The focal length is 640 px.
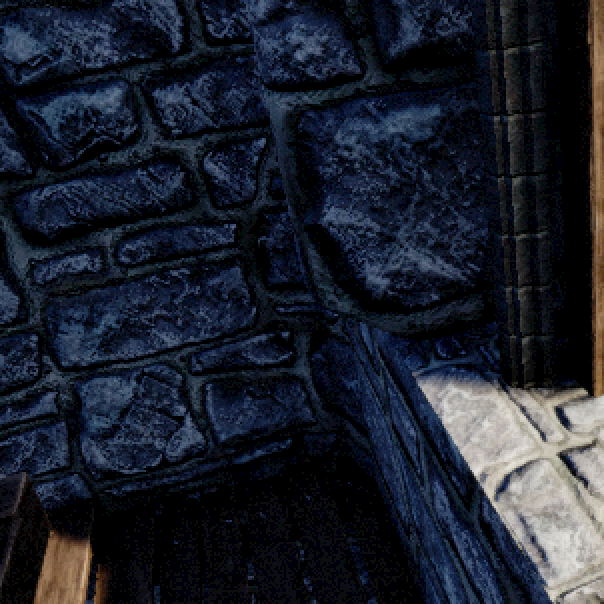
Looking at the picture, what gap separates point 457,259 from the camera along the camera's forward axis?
7.68ft

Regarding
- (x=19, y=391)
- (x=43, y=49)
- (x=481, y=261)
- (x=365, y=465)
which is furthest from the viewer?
(x=365, y=465)

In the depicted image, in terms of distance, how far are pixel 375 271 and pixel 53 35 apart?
216 cm

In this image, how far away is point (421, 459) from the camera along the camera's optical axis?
2.63 metres

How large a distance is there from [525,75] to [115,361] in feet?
10.4

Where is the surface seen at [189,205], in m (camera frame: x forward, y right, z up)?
(3.73, -0.64, 0.58)

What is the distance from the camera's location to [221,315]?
4084 millimetres

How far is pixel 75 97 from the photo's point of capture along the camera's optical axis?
3353 mm

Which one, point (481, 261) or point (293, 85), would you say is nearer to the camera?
point (293, 85)

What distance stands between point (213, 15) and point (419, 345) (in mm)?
2049

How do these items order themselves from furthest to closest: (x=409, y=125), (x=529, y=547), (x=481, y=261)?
(x=481, y=261), (x=409, y=125), (x=529, y=547)

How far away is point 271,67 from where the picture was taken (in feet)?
6.64

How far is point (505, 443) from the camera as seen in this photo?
1965mm

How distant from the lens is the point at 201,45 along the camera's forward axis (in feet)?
11.0

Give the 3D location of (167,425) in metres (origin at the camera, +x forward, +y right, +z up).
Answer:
(4.37, -0.87, -0.78)

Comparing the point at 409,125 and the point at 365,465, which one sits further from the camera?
the point at 365,465

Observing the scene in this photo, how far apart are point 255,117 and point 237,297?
3.75ft

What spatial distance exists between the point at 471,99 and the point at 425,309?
0.80m

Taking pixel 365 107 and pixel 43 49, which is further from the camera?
pixel 43 49

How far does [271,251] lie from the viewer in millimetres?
3909

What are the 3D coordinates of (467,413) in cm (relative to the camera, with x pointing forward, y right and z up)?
(212, 55, -35)

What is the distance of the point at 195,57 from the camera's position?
3361mm

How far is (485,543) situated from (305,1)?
173cm
